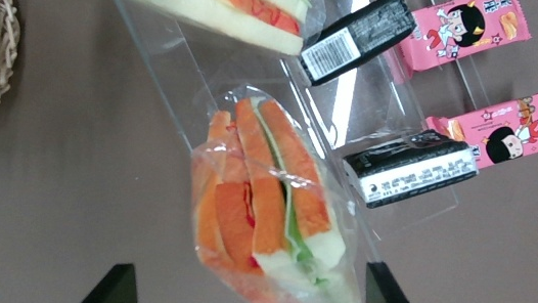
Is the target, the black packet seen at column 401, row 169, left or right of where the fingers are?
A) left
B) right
B
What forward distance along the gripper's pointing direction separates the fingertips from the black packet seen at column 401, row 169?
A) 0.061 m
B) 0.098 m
B
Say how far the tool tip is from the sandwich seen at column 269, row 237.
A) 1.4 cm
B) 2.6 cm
B
